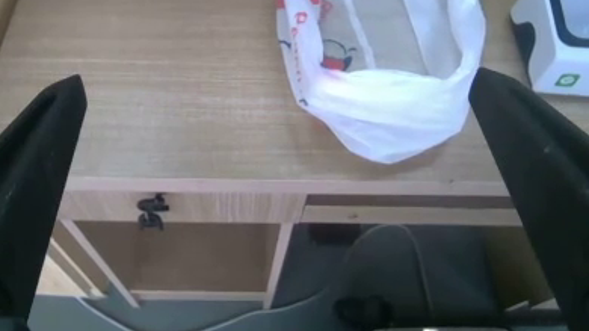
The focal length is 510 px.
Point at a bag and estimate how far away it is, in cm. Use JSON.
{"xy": [381, 11], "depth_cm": 53.3}
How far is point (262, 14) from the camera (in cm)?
53.6
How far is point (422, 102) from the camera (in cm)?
38.4
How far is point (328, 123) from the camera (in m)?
0.42
